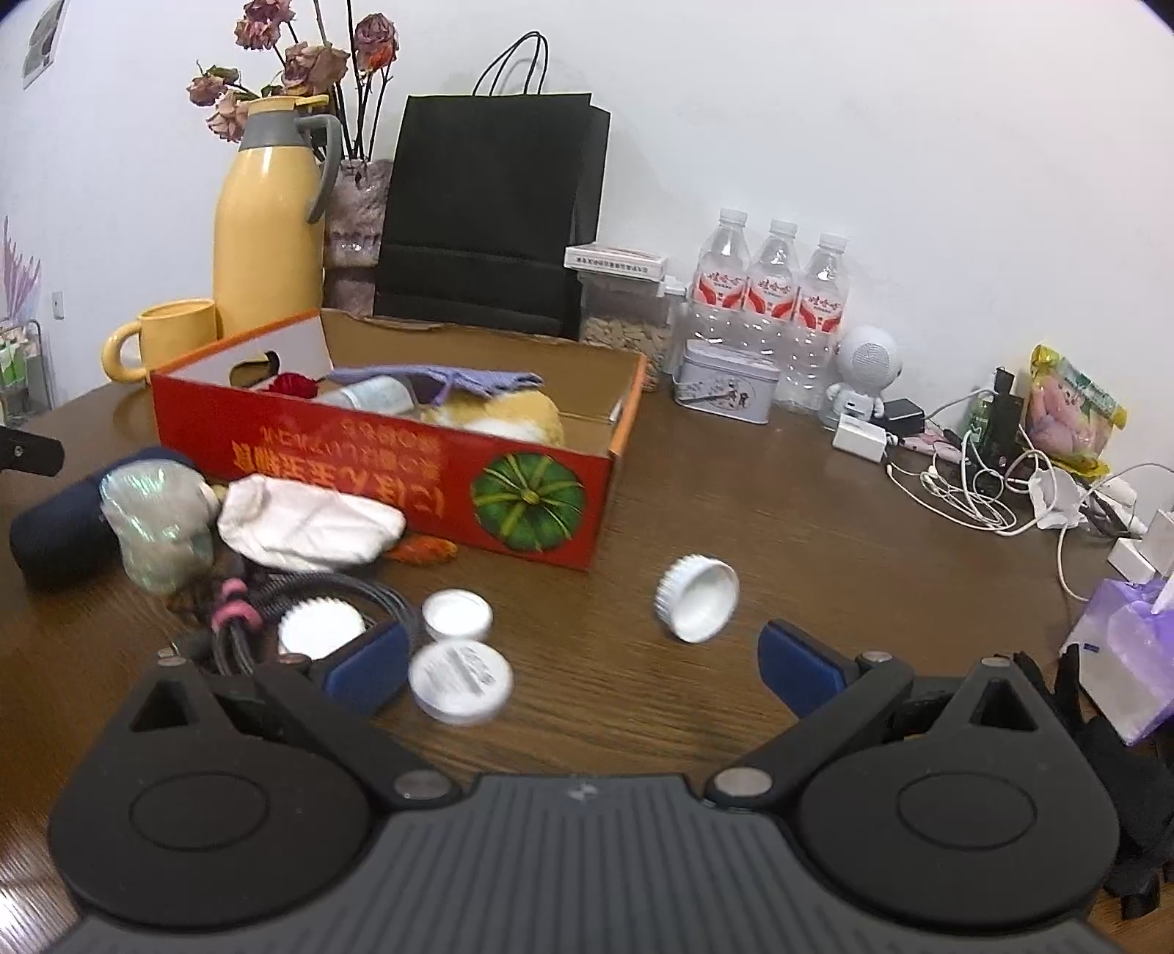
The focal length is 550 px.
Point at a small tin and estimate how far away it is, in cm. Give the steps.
Location: (727, 382)
Opposite edges: (680, 370), (774, 394)
Size in the image = √((774 − 680)² + (394 − 370)²) = 97 px
Real size ≈ 10.4 cm
Distance = focal length × real size / size in the image = 550 × 10.4 / 97 = 59.0 cm
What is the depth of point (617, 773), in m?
0.186
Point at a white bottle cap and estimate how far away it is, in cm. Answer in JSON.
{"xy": [462, 680], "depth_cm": 20.5}
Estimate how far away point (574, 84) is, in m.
0.565
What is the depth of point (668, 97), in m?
0.549
